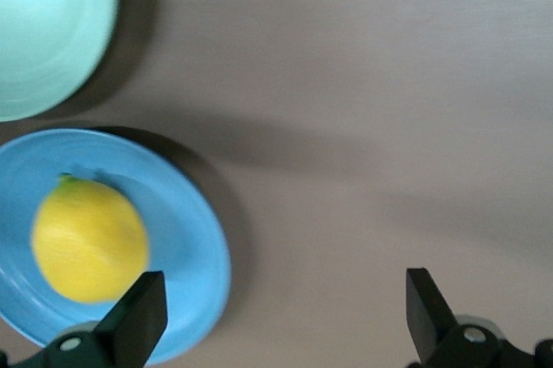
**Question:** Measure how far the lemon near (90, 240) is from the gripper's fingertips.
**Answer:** 165 millimeters.

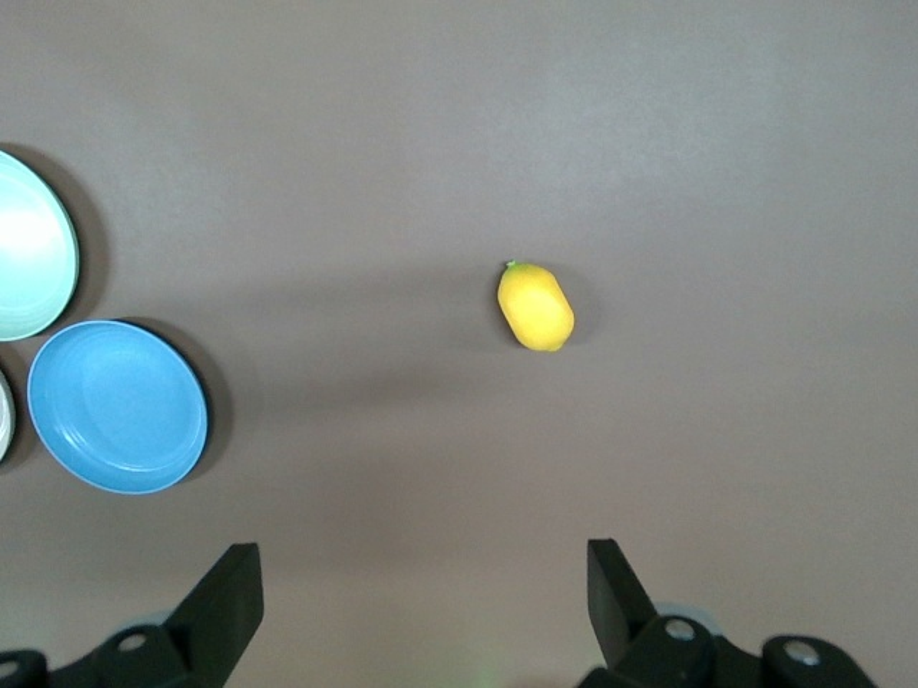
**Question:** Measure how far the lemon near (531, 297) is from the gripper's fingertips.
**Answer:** 348 millimeters.

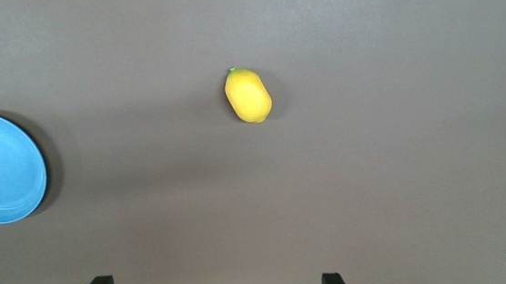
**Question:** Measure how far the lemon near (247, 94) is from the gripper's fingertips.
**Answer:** 372 millimeters.

